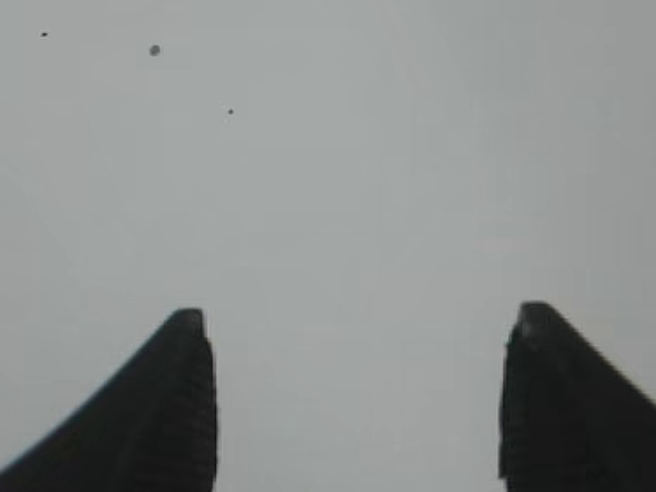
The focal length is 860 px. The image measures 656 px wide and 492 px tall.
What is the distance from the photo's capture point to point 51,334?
0.36 m

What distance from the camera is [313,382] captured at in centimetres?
35.2

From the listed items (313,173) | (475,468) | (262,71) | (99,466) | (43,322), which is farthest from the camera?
(262,71)

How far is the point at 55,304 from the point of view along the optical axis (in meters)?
0.37

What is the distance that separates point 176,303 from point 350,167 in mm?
102

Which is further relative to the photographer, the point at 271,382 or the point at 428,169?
the point at 428,169

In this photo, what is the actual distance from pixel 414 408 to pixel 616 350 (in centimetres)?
8.7

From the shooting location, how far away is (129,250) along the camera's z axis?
38.3 centimetres

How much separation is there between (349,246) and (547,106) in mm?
130

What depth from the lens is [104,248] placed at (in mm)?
383

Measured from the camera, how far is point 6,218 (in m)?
0.39

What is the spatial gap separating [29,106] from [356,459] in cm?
23.3

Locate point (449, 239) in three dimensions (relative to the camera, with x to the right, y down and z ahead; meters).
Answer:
(0.054, -0.003, 0.385)

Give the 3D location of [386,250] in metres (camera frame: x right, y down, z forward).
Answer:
(0.026, 0.002, 0.382)

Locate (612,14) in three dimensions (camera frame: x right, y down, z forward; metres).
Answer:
(0.157, -0.127, 0.459)

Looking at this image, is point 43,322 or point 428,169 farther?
point 428,169

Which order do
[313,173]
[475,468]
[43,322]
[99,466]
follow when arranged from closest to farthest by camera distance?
[99,466] → [475,468] → [43,322] → [313,173]

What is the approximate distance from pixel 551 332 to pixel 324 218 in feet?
0.94

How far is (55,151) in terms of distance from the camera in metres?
0.41

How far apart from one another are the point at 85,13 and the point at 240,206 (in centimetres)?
15.3

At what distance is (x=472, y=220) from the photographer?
1.279 ft

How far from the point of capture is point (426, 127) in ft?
1.37

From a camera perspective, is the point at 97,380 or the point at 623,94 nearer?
the point at 97,380
